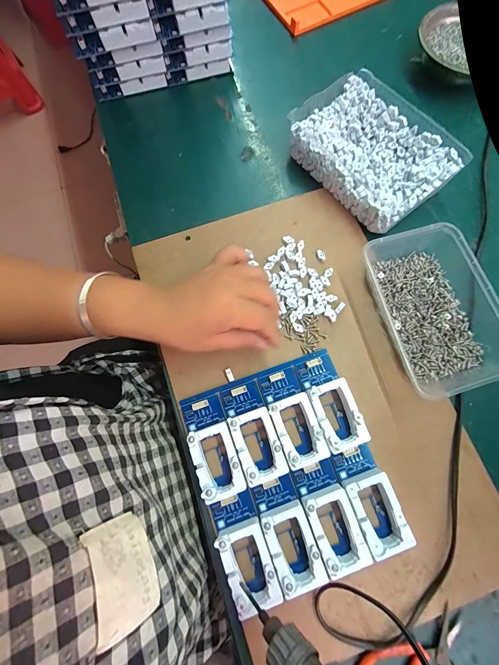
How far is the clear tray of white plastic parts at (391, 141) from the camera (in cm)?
34.1
